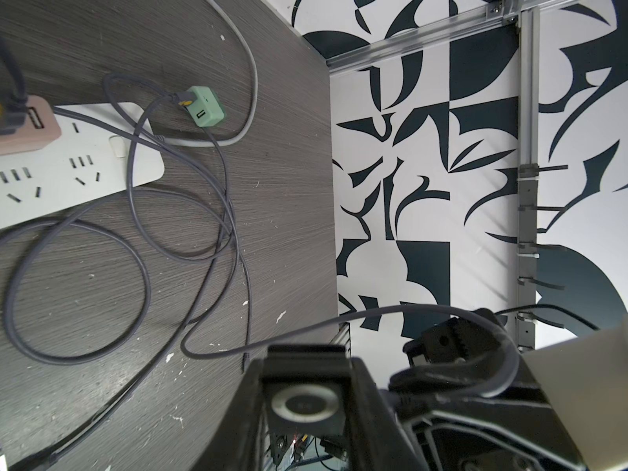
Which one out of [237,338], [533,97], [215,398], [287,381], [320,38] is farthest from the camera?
[320,38]

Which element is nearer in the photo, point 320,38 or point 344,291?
point 320,38

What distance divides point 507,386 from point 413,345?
0.08m

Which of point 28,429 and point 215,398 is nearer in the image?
point 28,429

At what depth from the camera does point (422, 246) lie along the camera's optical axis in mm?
736

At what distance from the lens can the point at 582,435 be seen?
0.12 metres

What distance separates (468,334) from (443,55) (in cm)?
71.8

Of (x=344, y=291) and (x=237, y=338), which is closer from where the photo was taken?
(x=237, y=338)

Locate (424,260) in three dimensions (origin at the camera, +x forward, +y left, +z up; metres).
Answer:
(0.738, -0.303, -0.064)

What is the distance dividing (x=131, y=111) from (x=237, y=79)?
0.702 ft

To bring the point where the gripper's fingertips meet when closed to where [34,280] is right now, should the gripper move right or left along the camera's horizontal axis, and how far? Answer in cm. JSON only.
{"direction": "left", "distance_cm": 22.7}

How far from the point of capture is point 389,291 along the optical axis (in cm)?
79.6

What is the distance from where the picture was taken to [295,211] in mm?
580

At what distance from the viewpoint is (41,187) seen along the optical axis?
7.46 inches

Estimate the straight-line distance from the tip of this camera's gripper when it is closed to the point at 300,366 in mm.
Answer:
21

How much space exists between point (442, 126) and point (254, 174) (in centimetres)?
50.9

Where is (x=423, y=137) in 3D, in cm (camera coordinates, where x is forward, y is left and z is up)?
(69.9, -28.7, 24.2)

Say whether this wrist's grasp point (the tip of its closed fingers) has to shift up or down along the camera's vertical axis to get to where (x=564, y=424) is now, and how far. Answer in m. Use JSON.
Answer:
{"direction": "down", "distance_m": 0.032}

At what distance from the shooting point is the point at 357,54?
71.8cm

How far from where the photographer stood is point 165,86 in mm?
306

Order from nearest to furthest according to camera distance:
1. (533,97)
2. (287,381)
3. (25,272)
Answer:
(287,381), (25,272), (533,97)

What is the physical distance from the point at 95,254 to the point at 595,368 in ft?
1.19

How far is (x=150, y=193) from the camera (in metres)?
0.29

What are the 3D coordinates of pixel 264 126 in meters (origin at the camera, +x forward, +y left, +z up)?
(0.477, 0.092, 0.190)

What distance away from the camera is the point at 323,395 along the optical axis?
0.08 m

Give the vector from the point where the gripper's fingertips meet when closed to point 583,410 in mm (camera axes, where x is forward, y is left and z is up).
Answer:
(28, -124, -26)

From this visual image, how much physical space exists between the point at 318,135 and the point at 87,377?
24.11 inches
